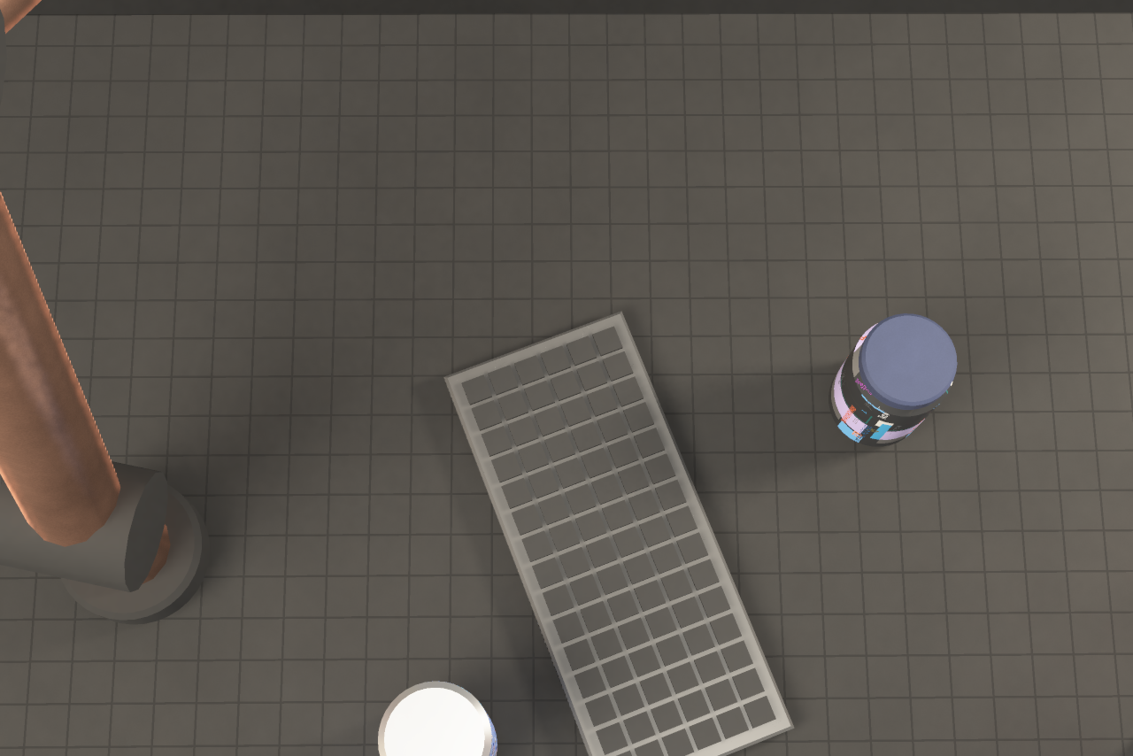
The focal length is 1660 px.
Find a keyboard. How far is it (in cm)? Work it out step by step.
Location: (616, 549)
Endpoints: (525, 590), (706, 517)
Apparent span = √((706 − 525)² + (590 − 517)²) = 195 px
Real span ≈ 13.0 cm
Distance = focal length × real span / apparent span = 1660 × 13.0 / 195 = 110.7 cm
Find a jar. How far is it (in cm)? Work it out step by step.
Location: (892, 380)
Endpoints: (856, 345), (928, 414)
Apparent span = √((928 − 856)² + (414 − 345)²) = 100 px
Real span ≈ 6.3 cm
Distance = focal length × real span / apparent span = 1660 × 6.3 / 100 = 104.6 cm
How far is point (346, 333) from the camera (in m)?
1.143
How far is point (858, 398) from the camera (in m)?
1.050
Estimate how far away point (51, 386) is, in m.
0.794
